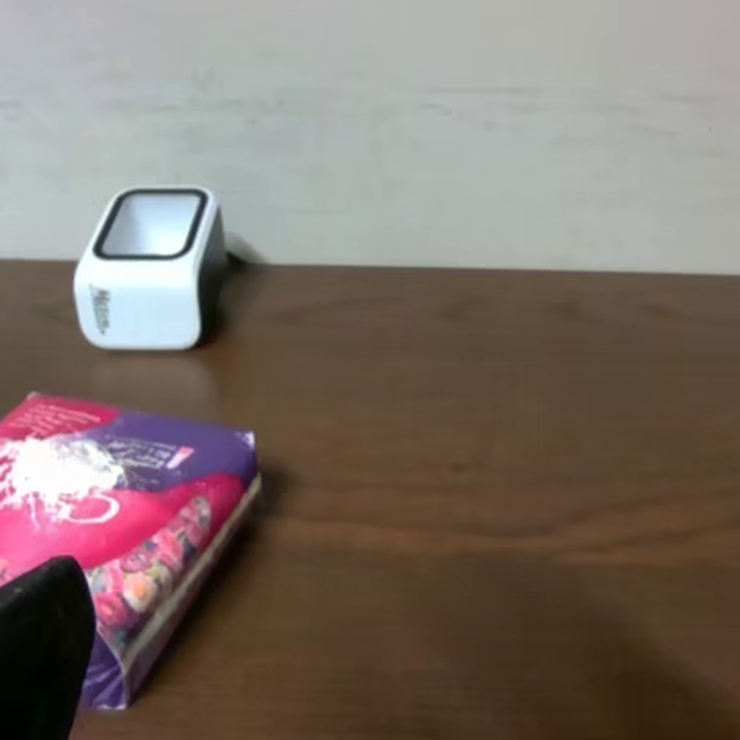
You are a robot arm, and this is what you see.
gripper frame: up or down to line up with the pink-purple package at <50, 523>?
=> down
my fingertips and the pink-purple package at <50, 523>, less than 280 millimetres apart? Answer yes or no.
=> yes
